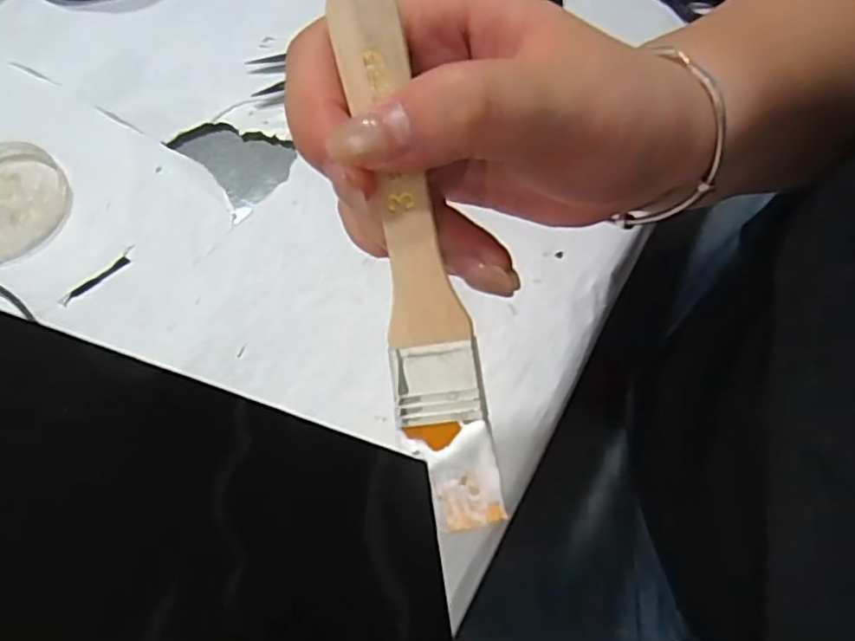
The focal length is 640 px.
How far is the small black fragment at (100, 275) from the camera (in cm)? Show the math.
Endpoints: (61, 303), (131, 255)
True span ≈ 5.6 cm
Span in pixels = sqrt((131 - 61)^2 + (303 - 255)^2) = 85 px
Depth = focal length * true span / span in pixels = 640 * 5.6 / 85 = 42.2 cm
